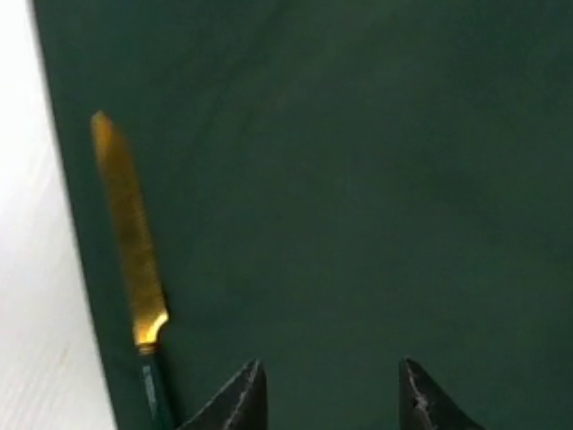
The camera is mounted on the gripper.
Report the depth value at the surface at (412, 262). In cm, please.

The depth is 29.1 cm.

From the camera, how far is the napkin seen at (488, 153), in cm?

Estimated at 28.4 cm.

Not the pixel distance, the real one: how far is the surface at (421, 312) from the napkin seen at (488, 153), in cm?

Looks like 7.0 cm.

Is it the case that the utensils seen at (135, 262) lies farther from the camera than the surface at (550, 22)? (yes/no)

yes

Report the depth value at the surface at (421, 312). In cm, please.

Around 28.8 cm.

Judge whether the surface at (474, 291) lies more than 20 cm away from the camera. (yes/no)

yes

